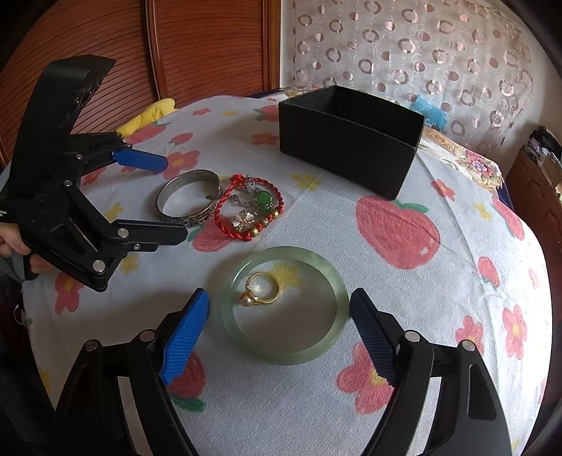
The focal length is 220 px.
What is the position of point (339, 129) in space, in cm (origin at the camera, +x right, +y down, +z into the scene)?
(4.8, -8.7, 15.6)

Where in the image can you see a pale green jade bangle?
(285, 304)

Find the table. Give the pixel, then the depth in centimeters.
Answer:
(422, 298), 11.7 centimeters

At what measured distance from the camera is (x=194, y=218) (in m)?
0.152

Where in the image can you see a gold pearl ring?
[262, 288]

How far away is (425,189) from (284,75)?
91.07 inches

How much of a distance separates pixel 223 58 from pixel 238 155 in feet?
3.231

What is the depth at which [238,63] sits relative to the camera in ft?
2.785

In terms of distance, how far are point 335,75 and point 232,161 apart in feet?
6.749

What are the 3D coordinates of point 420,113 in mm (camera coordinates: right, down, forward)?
(1187, -1046, 1324)

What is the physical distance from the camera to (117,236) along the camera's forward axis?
9.5 cm

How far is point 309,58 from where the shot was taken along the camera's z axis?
5.081 ft

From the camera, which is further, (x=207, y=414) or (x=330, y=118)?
(x=330, y=118)

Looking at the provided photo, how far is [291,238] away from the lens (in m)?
0.147

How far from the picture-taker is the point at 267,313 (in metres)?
0.115

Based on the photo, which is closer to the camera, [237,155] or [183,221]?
[183,221]

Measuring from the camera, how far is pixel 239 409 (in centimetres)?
8.1

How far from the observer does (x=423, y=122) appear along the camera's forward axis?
177 millimetres

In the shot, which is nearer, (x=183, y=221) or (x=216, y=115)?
(x=183, y=221)

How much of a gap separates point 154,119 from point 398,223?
0.632 meters
